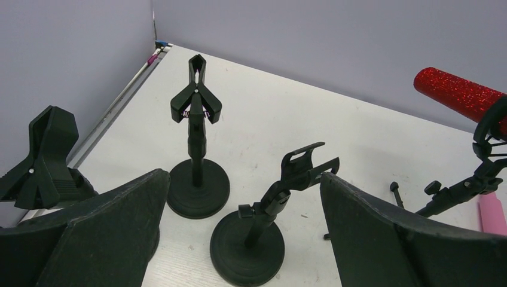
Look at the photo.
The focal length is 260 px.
the microphone located at 467,97 left/right of gripper	right
the round-base stand located at 247,266 fingertip range (inches)	10.7
forward gap from fingertips along the approach axis to the microphone located at 467,97 (inches)	6.7
